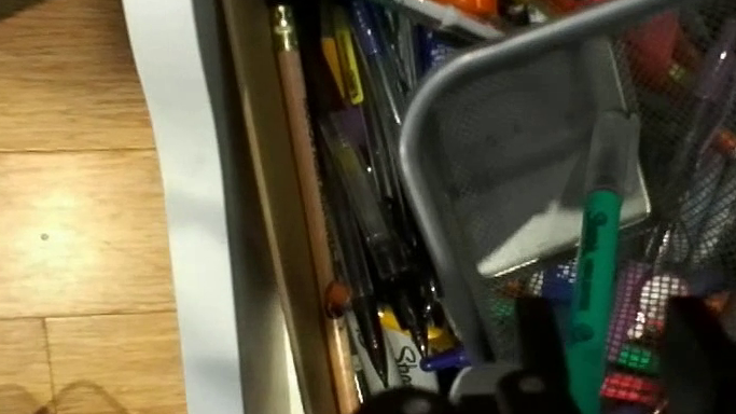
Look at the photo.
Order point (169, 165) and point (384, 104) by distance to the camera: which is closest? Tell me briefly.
I'd say point (169, 165).
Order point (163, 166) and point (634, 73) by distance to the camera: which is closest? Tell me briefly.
I'd say point (163, 166).
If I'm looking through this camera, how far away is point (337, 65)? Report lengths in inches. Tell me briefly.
About 11.6 inches.
